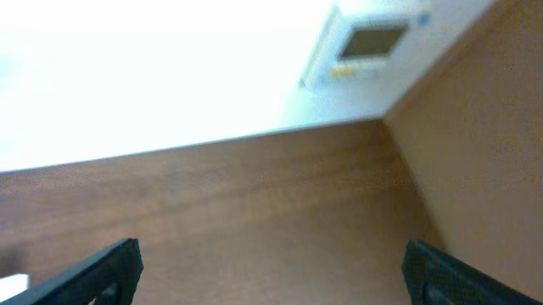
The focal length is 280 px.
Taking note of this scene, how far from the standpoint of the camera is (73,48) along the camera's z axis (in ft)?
0.84

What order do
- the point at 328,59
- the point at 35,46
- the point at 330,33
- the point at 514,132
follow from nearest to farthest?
the point at 35,46 < the point at 330,33 < the point at 328,59 < the point at 514,132

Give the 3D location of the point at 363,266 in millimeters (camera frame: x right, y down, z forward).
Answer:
(146, 179, 425)

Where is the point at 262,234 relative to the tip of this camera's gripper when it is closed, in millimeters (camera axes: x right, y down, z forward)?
(-10, 91, 324)

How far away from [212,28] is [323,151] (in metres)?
0.31

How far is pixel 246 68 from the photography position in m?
0.34

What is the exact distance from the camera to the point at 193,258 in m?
0.38

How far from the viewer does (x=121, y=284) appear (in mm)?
84

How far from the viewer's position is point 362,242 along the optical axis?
44.1cm

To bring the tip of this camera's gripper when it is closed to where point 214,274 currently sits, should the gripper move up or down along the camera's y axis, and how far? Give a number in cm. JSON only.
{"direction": "down", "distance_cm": 13.6}

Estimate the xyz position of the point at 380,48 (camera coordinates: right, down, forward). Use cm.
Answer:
(14.4, -13.3, 35.4)

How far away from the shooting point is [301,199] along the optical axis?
0.46 m

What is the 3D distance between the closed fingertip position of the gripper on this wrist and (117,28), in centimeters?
25.3

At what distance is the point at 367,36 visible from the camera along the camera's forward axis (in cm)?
32.2

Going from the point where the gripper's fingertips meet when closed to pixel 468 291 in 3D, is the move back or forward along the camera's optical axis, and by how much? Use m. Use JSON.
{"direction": "back", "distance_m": 0.030}

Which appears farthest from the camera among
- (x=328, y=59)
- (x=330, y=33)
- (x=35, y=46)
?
(x=328, y=59)

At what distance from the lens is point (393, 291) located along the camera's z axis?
41.6cm

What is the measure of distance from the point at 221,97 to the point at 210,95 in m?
0.01

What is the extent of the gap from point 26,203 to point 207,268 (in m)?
0.27

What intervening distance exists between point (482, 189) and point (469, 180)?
2.2cm

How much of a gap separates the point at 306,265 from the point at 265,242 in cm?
7.0

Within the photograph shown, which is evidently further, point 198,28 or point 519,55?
point 519,55

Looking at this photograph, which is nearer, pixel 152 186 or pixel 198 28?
pixel 198 28

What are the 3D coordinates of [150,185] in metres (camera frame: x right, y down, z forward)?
(-0.182, 0.052, 0.422)

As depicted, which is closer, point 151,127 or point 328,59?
point 328,59

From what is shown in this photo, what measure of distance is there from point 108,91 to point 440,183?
1.738 ft

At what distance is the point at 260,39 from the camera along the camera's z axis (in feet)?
0.99
